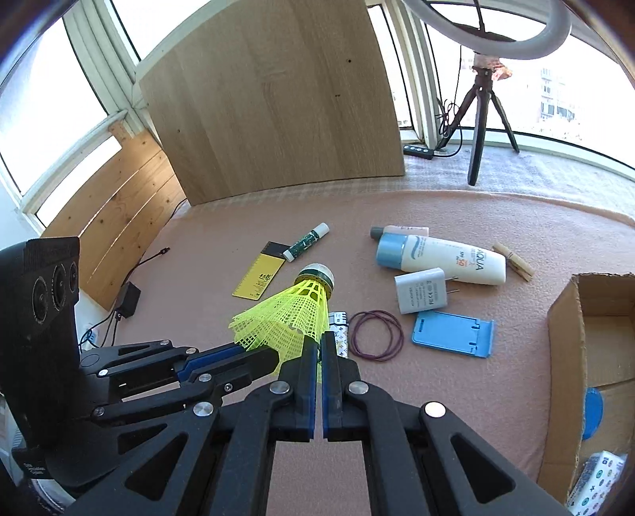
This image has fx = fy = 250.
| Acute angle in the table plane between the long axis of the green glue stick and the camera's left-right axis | 37° |
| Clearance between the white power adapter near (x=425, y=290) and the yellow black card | 166 mm |
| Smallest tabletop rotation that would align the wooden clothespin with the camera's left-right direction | 58° |
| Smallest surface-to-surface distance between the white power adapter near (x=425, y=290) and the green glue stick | 140 mm |
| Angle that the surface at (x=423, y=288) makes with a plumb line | 44° |
